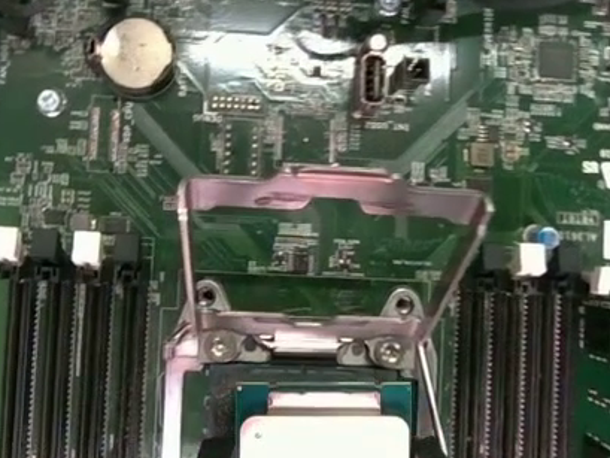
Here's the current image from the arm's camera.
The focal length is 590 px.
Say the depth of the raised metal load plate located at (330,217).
I'd say 16.9 cm.
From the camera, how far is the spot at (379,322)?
Around 16.7 cm.
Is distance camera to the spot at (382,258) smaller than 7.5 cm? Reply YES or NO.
NO
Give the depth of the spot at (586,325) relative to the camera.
The camera is 16.4 cm from the spot at (586,325).
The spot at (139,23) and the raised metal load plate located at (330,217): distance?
Roughly 7.6 cm in a straight line.
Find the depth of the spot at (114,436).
16.1 cm or so.
